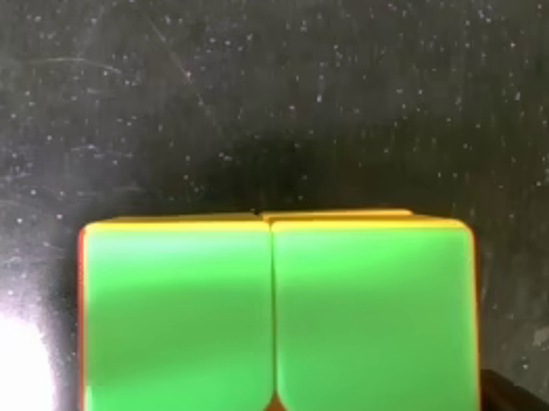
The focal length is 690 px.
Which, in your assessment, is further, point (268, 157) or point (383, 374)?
point (268, 157)

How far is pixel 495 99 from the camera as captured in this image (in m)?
0.14

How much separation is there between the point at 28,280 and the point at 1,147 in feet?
0.09

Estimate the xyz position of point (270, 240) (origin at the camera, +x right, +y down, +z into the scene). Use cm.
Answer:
(-0.1, 0.4, 8.6)

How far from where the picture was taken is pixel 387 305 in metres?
0.09

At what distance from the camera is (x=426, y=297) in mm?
87

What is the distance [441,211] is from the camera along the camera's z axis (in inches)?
5.49

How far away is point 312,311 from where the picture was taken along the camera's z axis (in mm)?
86

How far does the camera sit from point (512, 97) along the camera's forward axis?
0.14 meters

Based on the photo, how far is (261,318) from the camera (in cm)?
8.6

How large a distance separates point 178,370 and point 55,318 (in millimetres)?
60

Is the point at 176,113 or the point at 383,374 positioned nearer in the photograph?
the point at 383,374

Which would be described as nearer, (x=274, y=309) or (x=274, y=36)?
(x=274, y=309)

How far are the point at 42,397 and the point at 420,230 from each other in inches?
3.51

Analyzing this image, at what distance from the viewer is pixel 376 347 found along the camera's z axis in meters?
0.09

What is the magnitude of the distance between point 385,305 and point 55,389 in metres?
0.08

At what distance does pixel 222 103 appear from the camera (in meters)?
0.14

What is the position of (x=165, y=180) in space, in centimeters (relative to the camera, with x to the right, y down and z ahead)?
(-2.2, -0.5, 13.7)

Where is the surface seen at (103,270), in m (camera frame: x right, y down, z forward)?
(-0.022, 0.008, 0.086)

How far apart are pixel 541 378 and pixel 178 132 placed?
0.277 feet

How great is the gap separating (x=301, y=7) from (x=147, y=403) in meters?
0.09
